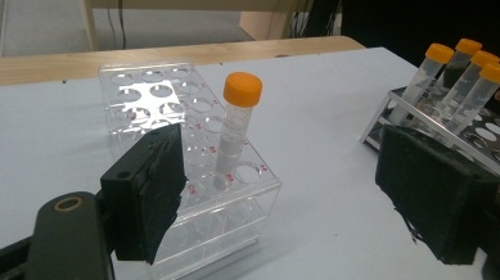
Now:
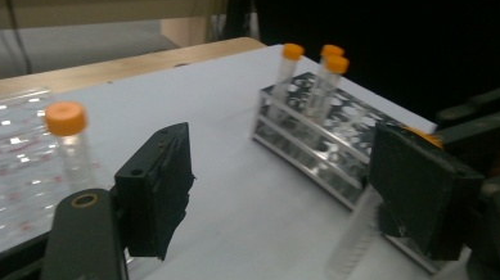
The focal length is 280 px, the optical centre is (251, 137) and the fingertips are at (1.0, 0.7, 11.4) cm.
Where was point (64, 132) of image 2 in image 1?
[241, 103]
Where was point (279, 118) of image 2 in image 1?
[404, 123]
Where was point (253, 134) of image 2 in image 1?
[366, 136]
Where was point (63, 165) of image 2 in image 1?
[221, 135]
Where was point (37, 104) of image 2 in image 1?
[183, 74]
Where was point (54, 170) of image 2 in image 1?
[211, 139]
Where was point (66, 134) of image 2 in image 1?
[241, 105]
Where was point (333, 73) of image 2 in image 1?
[488, 82]
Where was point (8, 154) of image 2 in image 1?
[165, 117]
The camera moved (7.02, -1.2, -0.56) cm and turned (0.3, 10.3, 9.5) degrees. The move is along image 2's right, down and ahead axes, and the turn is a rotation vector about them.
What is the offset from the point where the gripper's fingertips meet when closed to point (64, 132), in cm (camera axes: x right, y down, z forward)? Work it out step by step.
Match in image 1: (241, 103)
Lens distortion: small
Corrected for the turn = (241, 103) rotated by (-0.3, -10.3, -9.5) degrees = (184, 110)
Parallax in x = 184 - 64 = 120 px
Pixels from centre = 184 - 251 = -67 px
Depth = (focal length · move right - pixels from centre · move ahead) / parallax = (280 · 7.02 - (-67) · (-0.56)) / 120 = (1965.6 - 37.52) / 120 = 1928.08 / 120 = 16.1 cm
Right of the camera = (x - centre x) · depth / focal length = (64 - 251) · 16.1 / 280 = -10.8 cm
Down from the camera = (y - centre y) · depth / focal length = (132 - 137) · 16.1 / 280 = -0.3 cm
From the fingertips = (right, down, depth) - fingertips = (-10.8, -0.3, 16.1) - (1.0, 0.7, 11.4) = (-11.8, -1.0, 4.7) cm
Between the fingers? no
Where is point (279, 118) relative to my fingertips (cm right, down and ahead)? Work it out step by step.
Match in image 1: (404, 123)
Lens distortion: small
Corrected for the turn = (404, 123) rotated by (-0.3, -10.3, -9.5) degrees = (340, 106)
Parallax in x = 340 - 279 = 61 px
Pixels from centre = 340 - 251 = 89 px
Depth = (focal length · move right - pixels from centre · move ahead) / parallax = (280 · 7.02 - 89 · (-0.56)) / 61 = (1965.6 - (-49.84)) / 61 = 2015.44 / 61 = 33.0 cm
Right of the camera = (x - centre x) · depth / focal length = (279 - 251) · 33.0 / 280 = 3.3 cm
Down from the camera = (y - centre y) · depth / focal length = (118 - 137) · 33.0 / 280 = -2.2 cm
From the fingertips = (right, down, depth) - fingertips = (3.3, -2.2, 33.0) - (1.0, 0.7, 11.4) = (2.3, -2.9, 21.6) cm
Between the fingers? no
